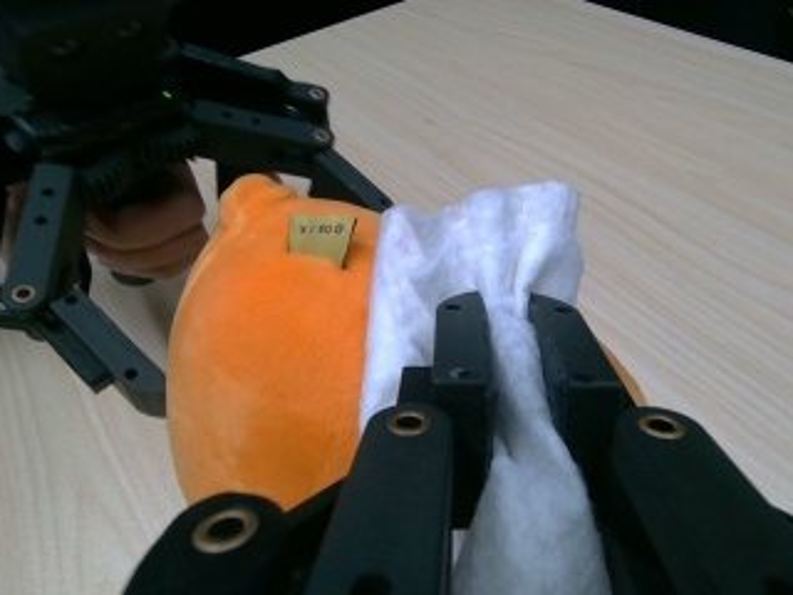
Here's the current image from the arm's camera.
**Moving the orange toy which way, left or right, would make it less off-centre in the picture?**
right

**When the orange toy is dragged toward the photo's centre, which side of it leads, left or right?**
right

